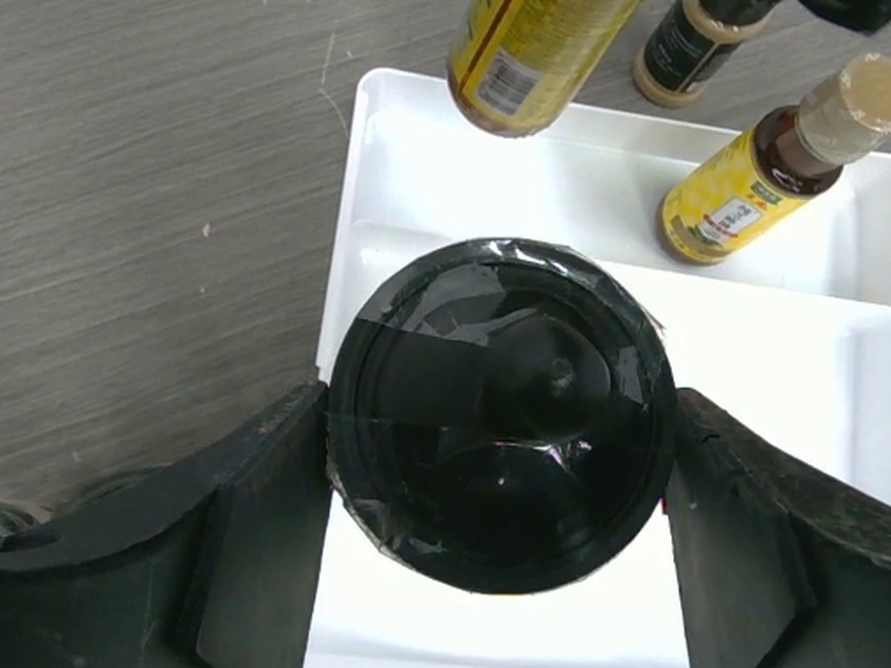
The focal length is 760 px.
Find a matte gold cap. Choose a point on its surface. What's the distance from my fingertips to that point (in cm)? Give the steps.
Where the fingertips would meet: at (495, 404), depth ~ 14.9 cm
Matte gold cap: at (856, 107), depth ~ 23.9 cm
Ahead = object depth - fingertip depth = 23.9 - 14.9 = 9.0 cm
Right of the fingertips ~ 11.3 cm
Down from the fingertips ~ -8.3 cm
Distance = sqrt(ahead**2 + right**2 + down**2) = sqrt(9.0**2 + 11.3**2 + (-8.3)**2) = 16.7 cm
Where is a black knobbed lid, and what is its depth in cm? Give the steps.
Location: (500, 397)
Edges: (502, 241), (502, 593)
Span in pixels = 593 - 241 = 352 px
Physical span ~ 6.0 cm
Depth = focal length * physical span / span in pixels = 760 * 6.0 / 352 = 13.0 cm
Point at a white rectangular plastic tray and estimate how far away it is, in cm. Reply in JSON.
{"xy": [784, 321], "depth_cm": 38.1}
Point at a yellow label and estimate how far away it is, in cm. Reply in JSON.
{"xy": [553, 9], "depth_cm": 19.2}
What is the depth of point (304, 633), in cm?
12.5
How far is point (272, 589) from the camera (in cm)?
10.7
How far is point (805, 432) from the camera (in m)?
0.376
